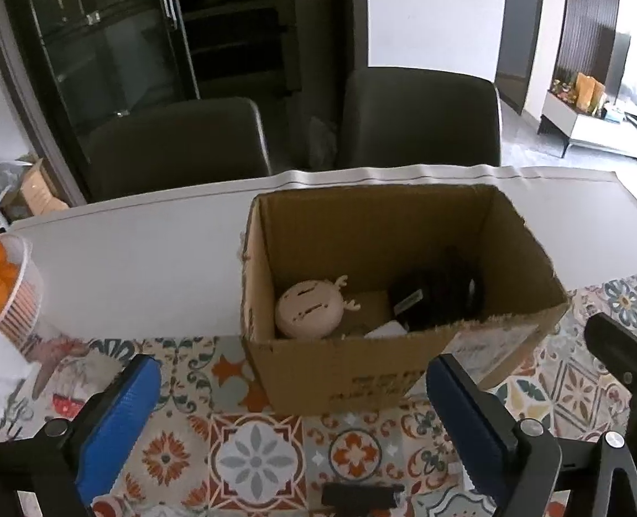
viewer distance to pixel (x=286, y=156) = 189.4 cm
pixel (x=286, y=156)–pixel (x=363, y=175) distance = 142.9 cm
3D dist pixel (x=338, y=62) to pixel (x=197, y=140) = 106.9 cm
pixel (x=338, y=62) distance from lens = 134.2 cm
nearer to lens (pixel (x=244, y=476) / pixel (x=197, y=140)) = pixel (x=244, y=476)
straight-line distance pixel (x=10, y=249) to pixel (x=244, y=476) = 52.4 cm
pixel (x=10, y=249) z-depth = 40.2 cm
